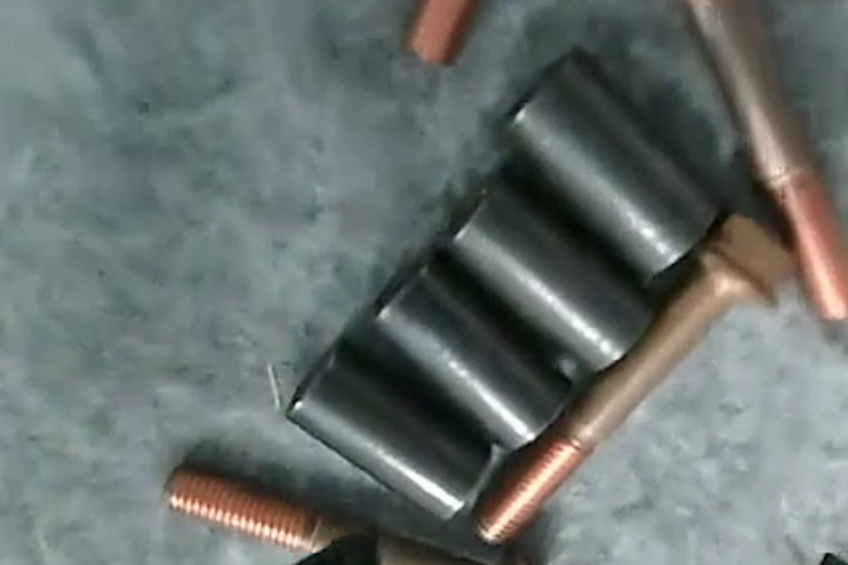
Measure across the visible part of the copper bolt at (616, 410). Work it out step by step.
Real size ≈ 7.3 cm
Opposite edges: (503, 539), (770, 236)
Size in the image = √((770 - 503)² + (539 - 236)²) = 404 px
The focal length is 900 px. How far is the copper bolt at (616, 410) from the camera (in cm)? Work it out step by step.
Distance from the camera = focal length · real size / size in the image = 900 · 7.3 / 404 = 16.3 cm
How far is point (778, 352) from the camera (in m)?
0.167
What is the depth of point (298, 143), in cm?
15.1
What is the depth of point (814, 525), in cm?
18.0
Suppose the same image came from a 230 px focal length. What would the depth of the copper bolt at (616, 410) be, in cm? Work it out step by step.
Distance from the camera = focal length · real size / size in the image = 230 · 7.3 / 404 = 4.2 cm
